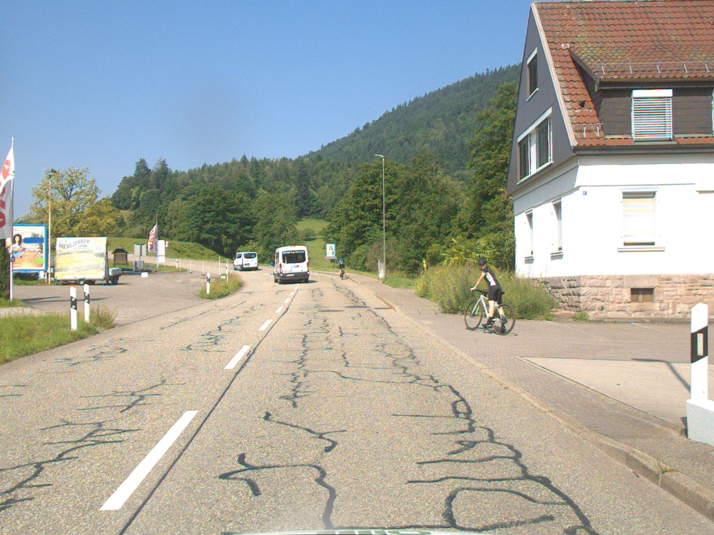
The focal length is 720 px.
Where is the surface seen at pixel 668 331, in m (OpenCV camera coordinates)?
(7.47, 1.48, 17.56)

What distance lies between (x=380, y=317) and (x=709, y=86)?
12.0 meters

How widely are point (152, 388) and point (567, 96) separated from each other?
706 inches

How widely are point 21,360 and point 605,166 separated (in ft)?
55.5

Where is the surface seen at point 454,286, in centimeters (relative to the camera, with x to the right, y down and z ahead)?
(290, 53, 2150)

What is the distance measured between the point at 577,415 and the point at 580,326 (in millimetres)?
11576

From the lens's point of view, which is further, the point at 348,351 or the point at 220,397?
the point at 348,351

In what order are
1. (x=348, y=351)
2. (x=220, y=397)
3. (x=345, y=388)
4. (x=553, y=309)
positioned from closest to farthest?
(x=220, y=397) < (x=345, y=388) < (x=348, y=351) < (x=553, y=309)

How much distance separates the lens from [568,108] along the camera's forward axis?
22398 millimetres

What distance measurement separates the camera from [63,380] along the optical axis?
9536 millimetres

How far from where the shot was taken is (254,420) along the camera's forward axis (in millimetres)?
7040

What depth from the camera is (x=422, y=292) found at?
97.1ft

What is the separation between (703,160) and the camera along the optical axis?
2175 cm

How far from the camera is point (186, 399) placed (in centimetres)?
805

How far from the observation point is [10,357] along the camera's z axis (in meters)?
12.2

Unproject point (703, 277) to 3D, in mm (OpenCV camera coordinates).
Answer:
(10235, 266, 21613)

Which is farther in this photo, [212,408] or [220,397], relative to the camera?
[220,397]

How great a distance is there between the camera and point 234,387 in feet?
29.0

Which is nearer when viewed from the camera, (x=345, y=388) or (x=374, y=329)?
(x=345, y=388)

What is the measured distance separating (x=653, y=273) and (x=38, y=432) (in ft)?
62.6

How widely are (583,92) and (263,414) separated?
61.6 ft

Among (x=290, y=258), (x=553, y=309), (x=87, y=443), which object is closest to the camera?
(x=87, y=443)

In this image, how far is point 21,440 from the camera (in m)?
6.35
